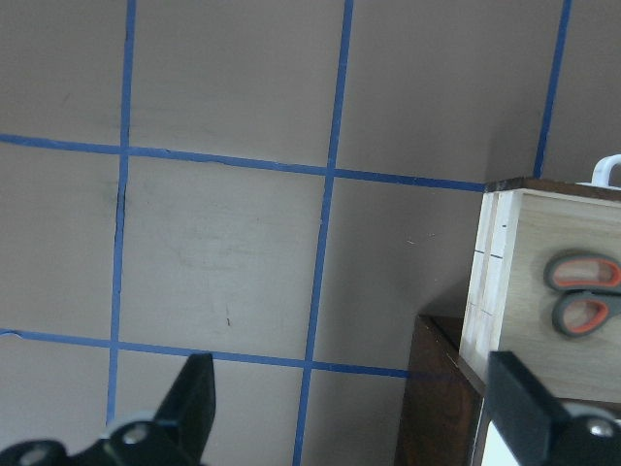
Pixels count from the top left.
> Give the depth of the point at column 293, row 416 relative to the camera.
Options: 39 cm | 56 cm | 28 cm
56 cm
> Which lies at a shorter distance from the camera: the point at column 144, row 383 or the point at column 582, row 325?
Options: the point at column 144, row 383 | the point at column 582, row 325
the point at column 582, row 325
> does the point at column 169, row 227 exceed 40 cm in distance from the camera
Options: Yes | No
Yes
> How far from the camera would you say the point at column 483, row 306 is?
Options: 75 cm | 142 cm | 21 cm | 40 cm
40 cm
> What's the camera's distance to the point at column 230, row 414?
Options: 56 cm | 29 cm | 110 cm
56 cm
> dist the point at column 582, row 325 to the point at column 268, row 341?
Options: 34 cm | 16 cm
34 cm
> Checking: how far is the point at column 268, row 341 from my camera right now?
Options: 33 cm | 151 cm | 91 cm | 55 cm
55 cm
